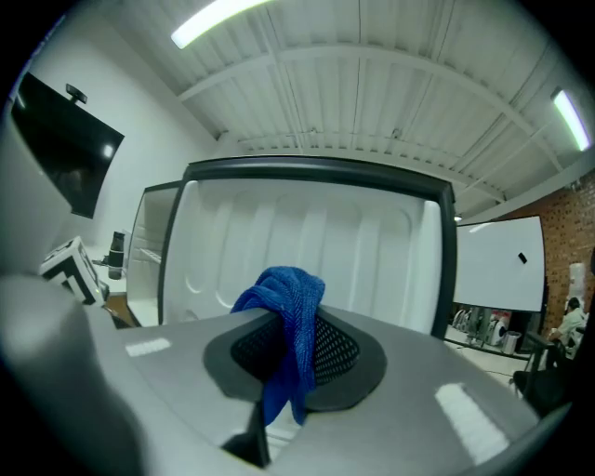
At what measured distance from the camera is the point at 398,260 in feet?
0.427

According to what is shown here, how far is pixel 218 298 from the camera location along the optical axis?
6.07 inches

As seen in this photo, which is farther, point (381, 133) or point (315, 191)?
point (381, 133)

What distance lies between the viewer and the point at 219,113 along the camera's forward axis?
5.189ft

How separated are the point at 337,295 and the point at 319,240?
60mm

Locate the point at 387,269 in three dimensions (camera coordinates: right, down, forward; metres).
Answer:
(0.091, 0.036, 0.131)

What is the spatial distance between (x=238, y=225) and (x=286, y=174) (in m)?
0.086

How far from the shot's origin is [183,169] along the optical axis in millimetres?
1511

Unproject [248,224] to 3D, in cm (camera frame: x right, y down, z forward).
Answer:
(-6.2, -1.3, 16.5)

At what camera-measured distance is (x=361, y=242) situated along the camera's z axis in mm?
140

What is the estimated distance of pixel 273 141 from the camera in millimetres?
2163

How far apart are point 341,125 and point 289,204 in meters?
2.126

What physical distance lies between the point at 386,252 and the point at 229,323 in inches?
5.89

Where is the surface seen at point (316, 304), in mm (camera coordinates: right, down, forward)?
(12, 48, 91)

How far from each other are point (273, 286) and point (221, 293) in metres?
0.103

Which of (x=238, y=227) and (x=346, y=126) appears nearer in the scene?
(x=238, y=227)

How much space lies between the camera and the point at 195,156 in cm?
164.4

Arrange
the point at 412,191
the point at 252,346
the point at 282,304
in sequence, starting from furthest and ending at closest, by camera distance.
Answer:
the point at 412,191, the point at 282,304, the point at 252,346

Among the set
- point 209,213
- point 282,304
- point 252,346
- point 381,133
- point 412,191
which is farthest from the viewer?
point 381,133

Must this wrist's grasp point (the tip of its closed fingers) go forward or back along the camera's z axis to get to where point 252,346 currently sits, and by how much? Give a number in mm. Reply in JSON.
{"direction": "back", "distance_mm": 45}

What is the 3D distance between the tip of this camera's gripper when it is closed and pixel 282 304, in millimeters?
22

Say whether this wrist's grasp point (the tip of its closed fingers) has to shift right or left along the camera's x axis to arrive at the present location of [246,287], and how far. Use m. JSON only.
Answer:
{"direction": "left", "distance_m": 0.054}

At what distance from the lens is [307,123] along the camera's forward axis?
1.681 meters

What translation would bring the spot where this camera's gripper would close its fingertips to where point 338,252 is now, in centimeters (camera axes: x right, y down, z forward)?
(4.8, -3.5, 3.6)

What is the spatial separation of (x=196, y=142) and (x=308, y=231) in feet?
8.241

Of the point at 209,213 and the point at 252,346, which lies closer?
the point at 252,346

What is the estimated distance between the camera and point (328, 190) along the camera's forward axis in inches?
6.08
